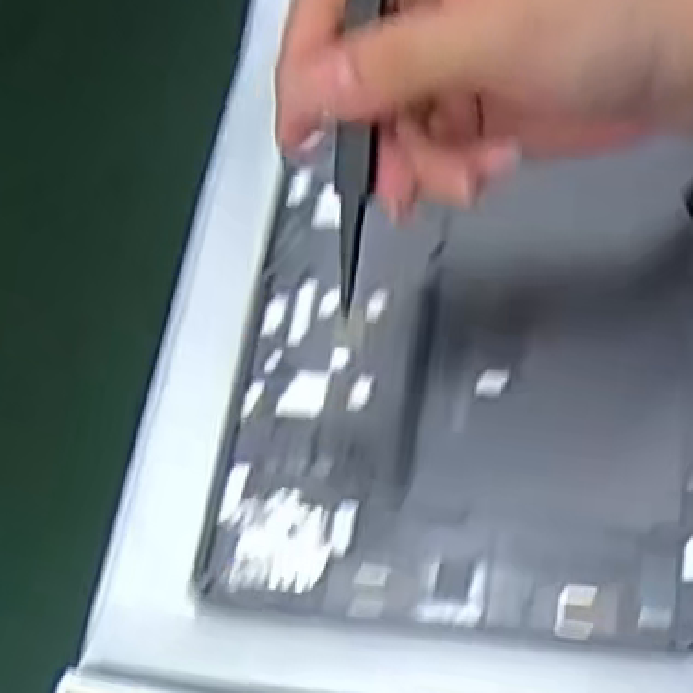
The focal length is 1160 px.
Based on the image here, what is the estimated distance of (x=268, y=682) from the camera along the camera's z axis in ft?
1.19

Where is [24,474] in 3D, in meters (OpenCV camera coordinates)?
(-0.118, 0.049, 0.447)

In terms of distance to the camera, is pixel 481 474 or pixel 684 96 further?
pixel 481 474

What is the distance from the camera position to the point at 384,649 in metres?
0.36

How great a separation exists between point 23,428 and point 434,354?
0.16 metres

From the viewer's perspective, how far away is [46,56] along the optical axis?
0.52m

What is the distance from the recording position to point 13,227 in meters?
0.48

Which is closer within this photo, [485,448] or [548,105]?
[548,105]

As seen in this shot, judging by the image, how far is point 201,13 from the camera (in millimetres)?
535

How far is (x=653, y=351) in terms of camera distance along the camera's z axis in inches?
16.25

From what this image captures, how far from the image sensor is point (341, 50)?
1.068 feet

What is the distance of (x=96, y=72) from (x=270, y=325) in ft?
0.54

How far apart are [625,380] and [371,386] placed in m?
0.09

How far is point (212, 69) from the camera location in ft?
1.71

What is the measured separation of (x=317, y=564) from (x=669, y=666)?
0.386 feet

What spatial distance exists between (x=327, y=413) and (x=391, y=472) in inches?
1.25

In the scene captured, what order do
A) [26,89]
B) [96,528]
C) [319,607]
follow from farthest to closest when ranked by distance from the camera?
[26,89]
[96,528]
[319,607]

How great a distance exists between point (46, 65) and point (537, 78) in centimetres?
26.6

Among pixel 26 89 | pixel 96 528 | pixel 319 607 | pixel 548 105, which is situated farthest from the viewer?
pixel 26 89

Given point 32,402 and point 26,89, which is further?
point 26,89

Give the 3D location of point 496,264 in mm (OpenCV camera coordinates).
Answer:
(57, -31, 441)

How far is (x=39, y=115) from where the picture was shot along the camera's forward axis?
0.51 meters

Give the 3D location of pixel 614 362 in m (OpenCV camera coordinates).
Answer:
(0.097, 0.005, 0.414)
